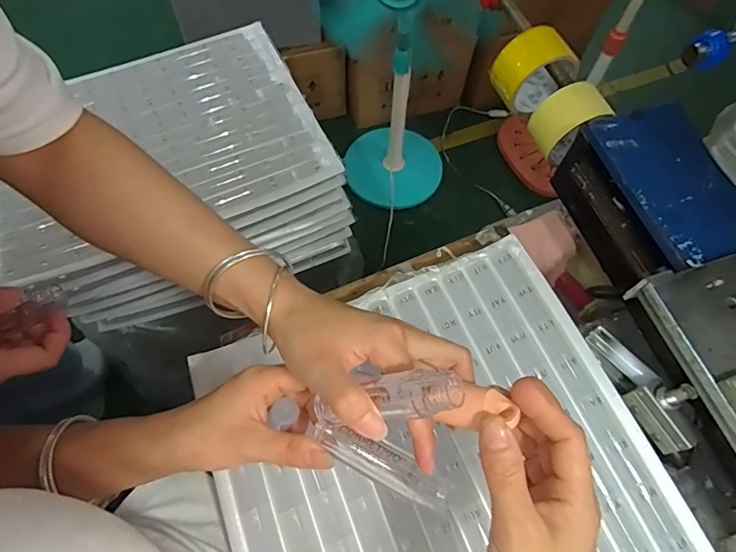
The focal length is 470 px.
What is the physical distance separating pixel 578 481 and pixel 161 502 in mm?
341

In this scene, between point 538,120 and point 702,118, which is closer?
point 538,120

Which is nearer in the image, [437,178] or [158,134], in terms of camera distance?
[158,134]

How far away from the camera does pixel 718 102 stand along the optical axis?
102.3 cm

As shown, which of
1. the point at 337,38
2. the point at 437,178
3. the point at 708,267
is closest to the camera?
the point at 708,267

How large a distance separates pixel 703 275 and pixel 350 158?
3.565 feet

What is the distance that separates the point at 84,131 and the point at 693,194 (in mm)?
498

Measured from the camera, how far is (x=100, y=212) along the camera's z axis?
1.093 feet

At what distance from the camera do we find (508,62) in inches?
22.24

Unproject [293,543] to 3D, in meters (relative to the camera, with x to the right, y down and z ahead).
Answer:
(-0.059, 0.210, 0.367)

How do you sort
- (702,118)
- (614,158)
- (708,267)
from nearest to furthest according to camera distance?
(708,267) < (614,158) < (702,118)

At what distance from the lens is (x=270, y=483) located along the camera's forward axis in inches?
15.11

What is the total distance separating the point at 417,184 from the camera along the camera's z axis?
4.304 ft

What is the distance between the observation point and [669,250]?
1.293 ft

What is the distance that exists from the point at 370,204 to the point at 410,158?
7.45 inches

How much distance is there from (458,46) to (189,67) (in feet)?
2.558

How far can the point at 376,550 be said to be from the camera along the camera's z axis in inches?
14.38

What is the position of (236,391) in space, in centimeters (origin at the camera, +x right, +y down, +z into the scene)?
(-8.3, 7.3, 29.4)

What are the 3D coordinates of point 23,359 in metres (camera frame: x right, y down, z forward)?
(-0.230, 0.056, 0.312)

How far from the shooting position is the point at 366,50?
120.9cm

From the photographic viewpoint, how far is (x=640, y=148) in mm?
436

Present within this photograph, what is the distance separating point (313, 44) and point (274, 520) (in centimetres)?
114.9
